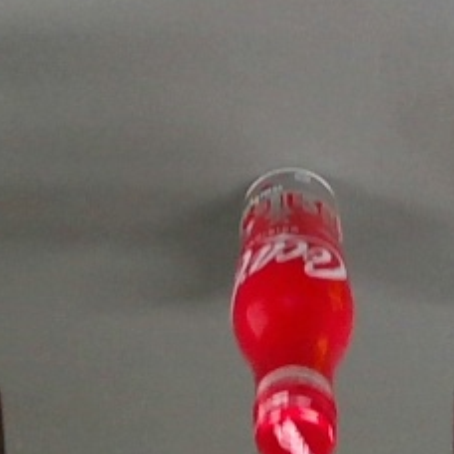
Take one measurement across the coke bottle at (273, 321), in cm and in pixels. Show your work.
Real size: about 4.8 cm
Edge pixels: (231, 321), (353, 321)
Size in pixels = 353 - 231 = 122 px
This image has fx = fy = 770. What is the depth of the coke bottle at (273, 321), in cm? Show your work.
Depth = focal length * real size / size in pixels = 770 * 4.8 / 122 = 30.3 cm
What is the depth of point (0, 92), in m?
0.402
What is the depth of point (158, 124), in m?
0.406
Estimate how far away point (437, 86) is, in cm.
39.7
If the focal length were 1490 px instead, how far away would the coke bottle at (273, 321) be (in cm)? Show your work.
Depth = focal length * real size / size in pixels = 1490 * 4.8 / 122 = 58.6 cm
